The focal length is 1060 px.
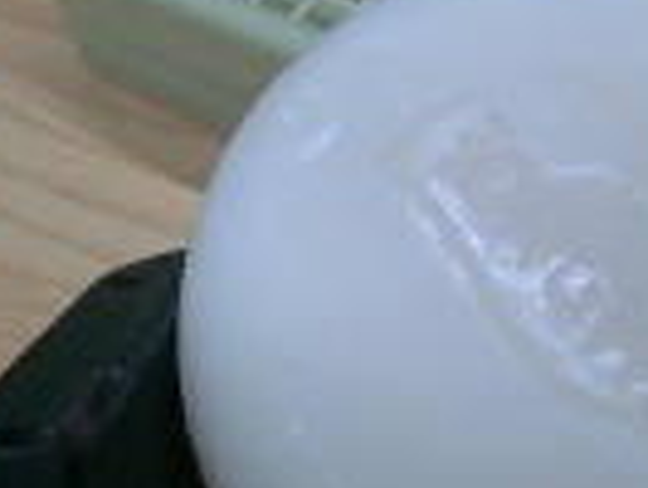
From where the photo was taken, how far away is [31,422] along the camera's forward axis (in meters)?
0.07

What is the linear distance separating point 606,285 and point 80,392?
0.04 m

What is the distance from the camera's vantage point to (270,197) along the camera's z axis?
0.252 feet

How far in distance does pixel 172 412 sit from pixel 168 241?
0.357 feet

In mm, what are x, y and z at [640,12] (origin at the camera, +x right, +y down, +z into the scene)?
(24, -18, 78)

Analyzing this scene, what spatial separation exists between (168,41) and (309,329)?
0.413 feet

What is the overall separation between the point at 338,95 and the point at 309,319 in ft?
0.06

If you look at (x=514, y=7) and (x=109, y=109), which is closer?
(x=514, y=7)

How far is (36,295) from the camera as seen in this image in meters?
0.19

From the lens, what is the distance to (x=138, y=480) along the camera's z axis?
0.08 m

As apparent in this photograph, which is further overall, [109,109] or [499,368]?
[109,109]

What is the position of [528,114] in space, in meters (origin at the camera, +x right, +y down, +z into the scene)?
(0.015, -0.009, 0.075)

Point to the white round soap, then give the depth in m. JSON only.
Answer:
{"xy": [611, 353], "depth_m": 0.066}

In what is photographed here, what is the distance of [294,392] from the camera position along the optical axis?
2.77 inches

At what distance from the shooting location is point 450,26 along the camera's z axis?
0.08m

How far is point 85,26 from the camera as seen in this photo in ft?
0.68

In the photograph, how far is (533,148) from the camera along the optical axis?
0.07 metres
